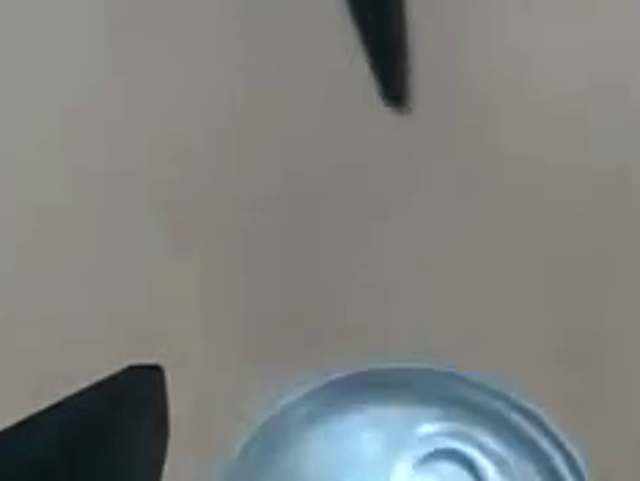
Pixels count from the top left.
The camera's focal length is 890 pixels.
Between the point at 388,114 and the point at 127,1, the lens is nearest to the point at 388,114.
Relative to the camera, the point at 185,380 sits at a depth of 275 mm.
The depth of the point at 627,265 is 286 mm.
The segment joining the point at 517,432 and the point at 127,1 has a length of 314 mm.
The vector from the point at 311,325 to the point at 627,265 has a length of 105 mm.
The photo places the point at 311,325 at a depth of 283 mm.
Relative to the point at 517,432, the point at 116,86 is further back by 232 mm.
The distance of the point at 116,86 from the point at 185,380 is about 138 mm.
